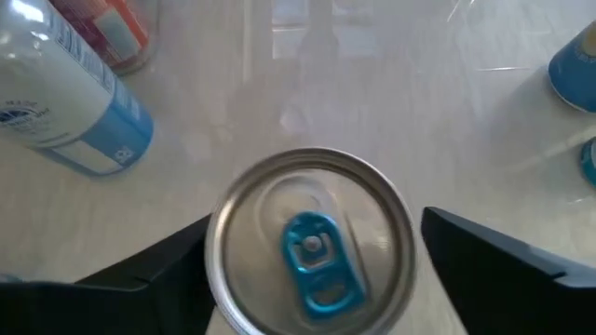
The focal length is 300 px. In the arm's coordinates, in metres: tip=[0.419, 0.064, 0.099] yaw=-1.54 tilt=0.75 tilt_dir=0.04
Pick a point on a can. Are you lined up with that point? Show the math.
Can: at (317, 234)
Spot straight below the gripper: (332, 220)
Gap right in the image ≈ -0.007 m
Gap up in the image ≈ -0.011 m
Image right, in the arm's axes = (cos(yaw), sin(yaw)) = (cos(-1.54), sin(-1.54)) = (0.031, -1.000)
Image up, in the arm's axes = (-sin(yaw), cos(yaw)) = (1.000, 0.031)
Move = gap right × image right + gap up × image up = -0.007 × (0.031, -1.000) + (-0.011) × (1.000, 0.031) = (-0.011, 0.007) m
Goal = tip + move = (0.419, 0.064) + (-0.011, 0.007) = (0.408, 0.071) m
Length of the move = √((-0.011)² + 0.007²) = 0.013 m
Lined up (within 0.02 m)? 0.013 < 0.02, so yes
